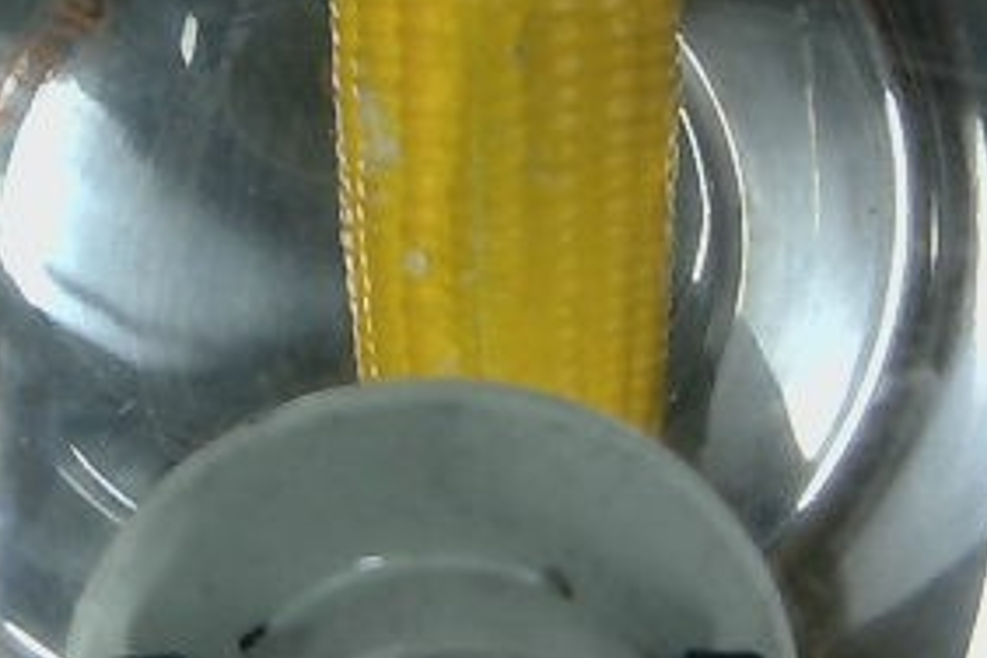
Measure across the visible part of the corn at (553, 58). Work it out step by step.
Physical span ≈ 4.8 cm
Opposite edges: (335, 66), (678, 54)
Span in pixels = √((678 - 335)² + (66 - 54)²) = 343 px
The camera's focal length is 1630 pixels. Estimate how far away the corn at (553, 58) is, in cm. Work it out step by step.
Depth = focal length × physical span / span in pixels = 1630 × 4.8 / 343 = 22.8 cm
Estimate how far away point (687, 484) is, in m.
0.154
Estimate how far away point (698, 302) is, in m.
0.288
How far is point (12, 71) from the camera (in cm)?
26.3
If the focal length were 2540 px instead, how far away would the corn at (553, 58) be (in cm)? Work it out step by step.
Depth = focal length × physical span / span in pixels = 2540 × 4.8 / 343 = 35.5 cm
